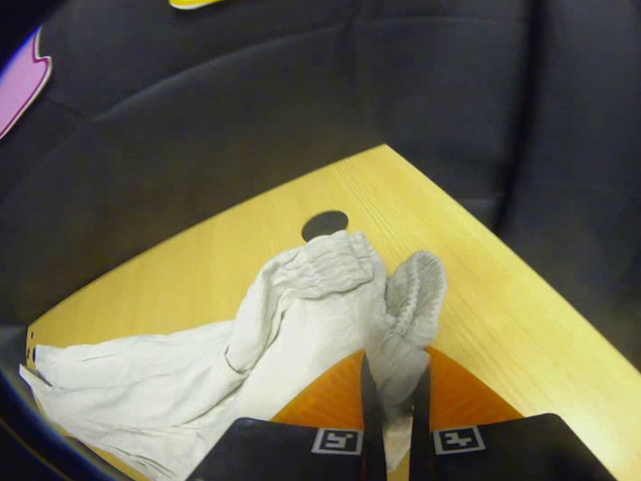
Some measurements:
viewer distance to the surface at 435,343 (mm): 172
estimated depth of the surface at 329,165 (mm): 419
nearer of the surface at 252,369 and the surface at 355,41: surface at 252,369
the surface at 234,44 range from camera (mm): 231
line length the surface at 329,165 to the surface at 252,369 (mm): 333
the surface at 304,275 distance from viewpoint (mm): 211
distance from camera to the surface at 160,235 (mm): 416
